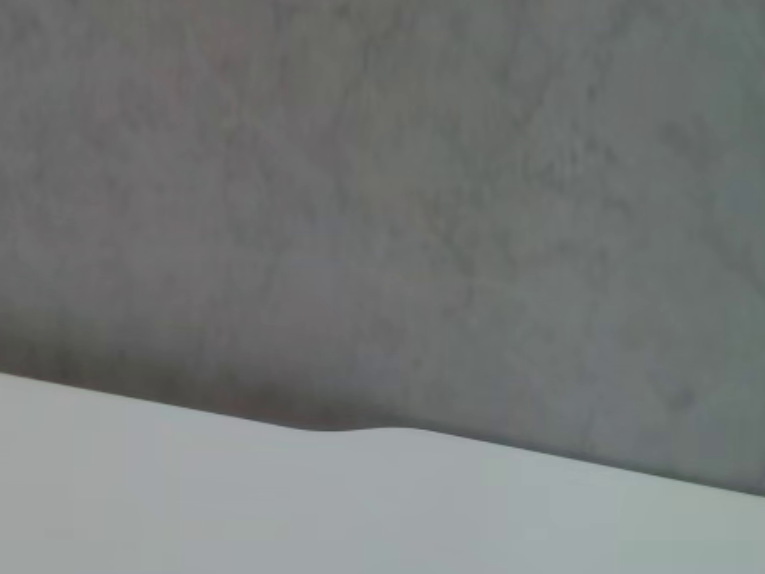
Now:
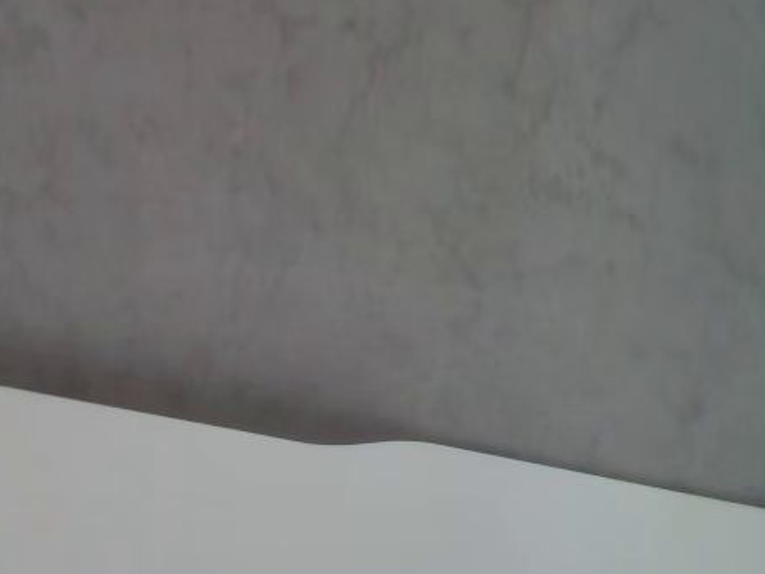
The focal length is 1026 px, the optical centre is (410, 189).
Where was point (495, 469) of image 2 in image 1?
[486, 456]
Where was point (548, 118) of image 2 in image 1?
[541, 106]
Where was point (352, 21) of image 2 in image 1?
[346, 8]
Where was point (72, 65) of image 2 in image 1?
[65, 51]
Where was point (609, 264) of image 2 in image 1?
[601, 252]
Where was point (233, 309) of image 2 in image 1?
[226, 296]
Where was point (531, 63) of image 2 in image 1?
[524, 51]
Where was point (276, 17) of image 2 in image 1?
[269, 4]
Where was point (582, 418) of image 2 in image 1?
[573, 406]
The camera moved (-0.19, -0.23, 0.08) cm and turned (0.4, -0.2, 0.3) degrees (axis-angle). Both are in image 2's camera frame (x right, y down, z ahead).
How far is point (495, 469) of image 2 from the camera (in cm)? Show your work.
In image 1: (486, 456)
Lens distortion: small
Corrected for the turn = (486, 456) rotated by (-0.4, 0.2, -0.3) degrees = (491, 463)
Parallax in y = 463 − 469 = -6 px, too small to triangulate
Depth by eye ≈ 52.2 cm
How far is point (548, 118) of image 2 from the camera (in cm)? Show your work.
In image 1: (541, 106)
Lens distortion: small
Corrected for the turn = (541, 106) rotated by (-0.4, 0.2, -0.3) degrees = (544, 112)
Parallax in y = 112 − 118 = -6 px, too small to triangulate
Depth by eye ≈ 49.9 cm
